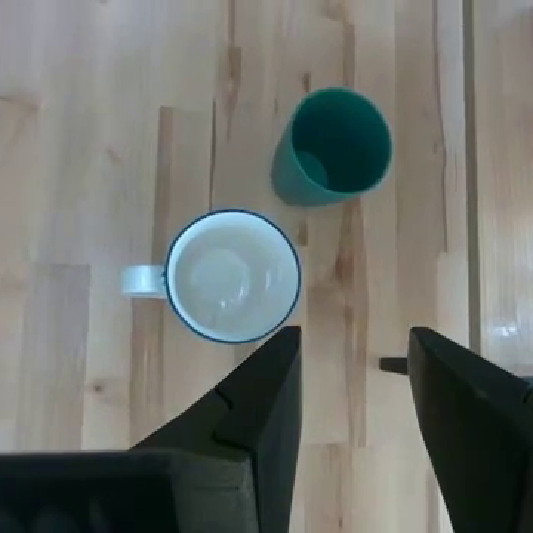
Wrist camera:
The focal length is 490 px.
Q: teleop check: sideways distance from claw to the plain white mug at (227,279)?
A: 3.5in to the left.
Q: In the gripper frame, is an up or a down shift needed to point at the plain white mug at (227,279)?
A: Move down.
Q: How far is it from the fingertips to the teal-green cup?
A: The gap is 12.7in.
